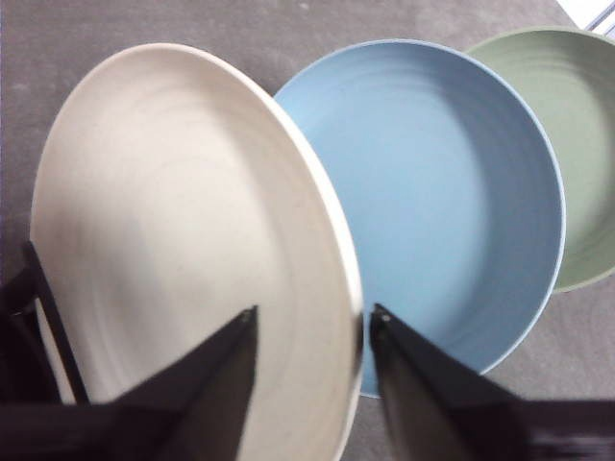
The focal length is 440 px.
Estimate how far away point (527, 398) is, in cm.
36.9
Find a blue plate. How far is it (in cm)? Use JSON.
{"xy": [438, 160], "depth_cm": 25.3}
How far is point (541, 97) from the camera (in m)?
0.340
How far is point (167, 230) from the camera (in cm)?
20.8
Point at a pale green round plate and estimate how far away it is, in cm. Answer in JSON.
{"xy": [560, 67], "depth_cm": 32.9}
